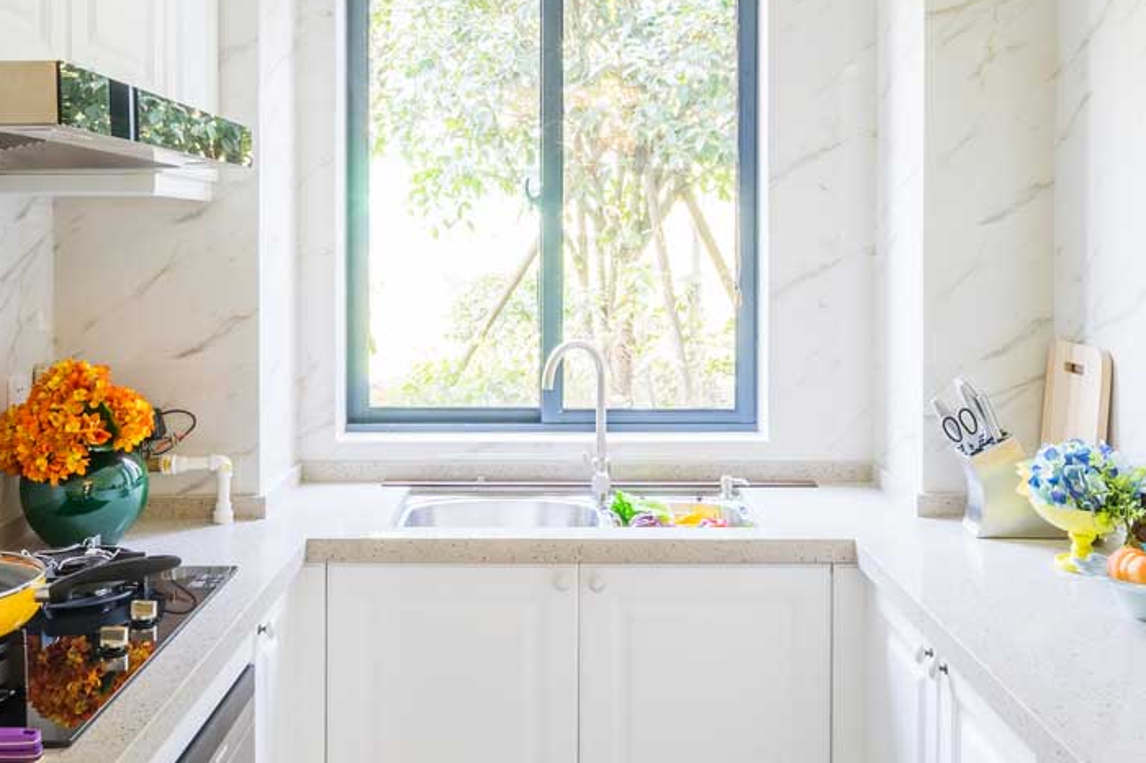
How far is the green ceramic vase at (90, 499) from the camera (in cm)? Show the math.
Opposite edges: (17, 493), (148, 493)
Real span ≈ 24.9 cm
Apparent span = 148 - 17 = 131 px
Focal length ≈ 1370 px
Depth = focal length × real span / apparent span = 1370 × 24.9 / 131 = 260.4 cm
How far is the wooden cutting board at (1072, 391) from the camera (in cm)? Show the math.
Opposite edges: (1076, 342), (1076, 438)
Real span ≈ 20.4 cm
Apparent span = 438 - 342 = 96 px
Depth = focal length × real span / apparent span = 1370 × 20.4 / 96 = 291.1 cm
